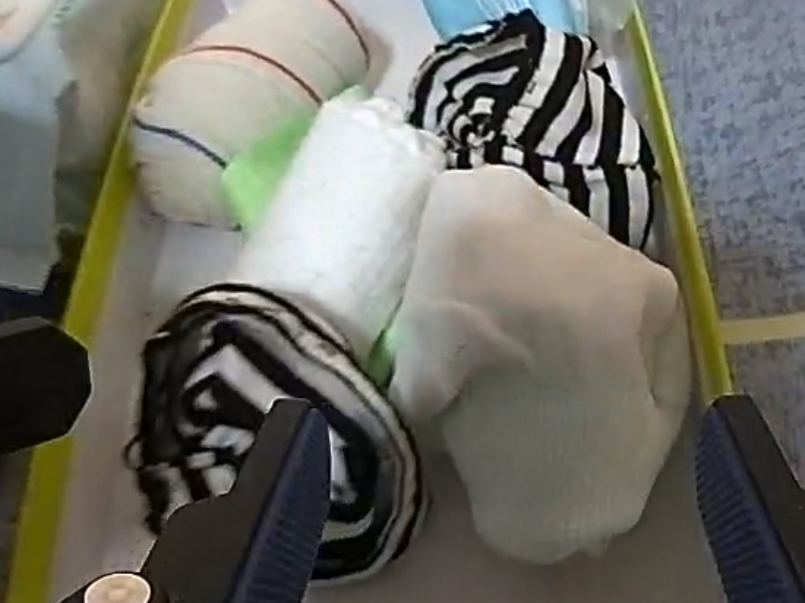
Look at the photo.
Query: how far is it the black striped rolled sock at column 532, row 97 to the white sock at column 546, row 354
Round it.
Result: 7 cm
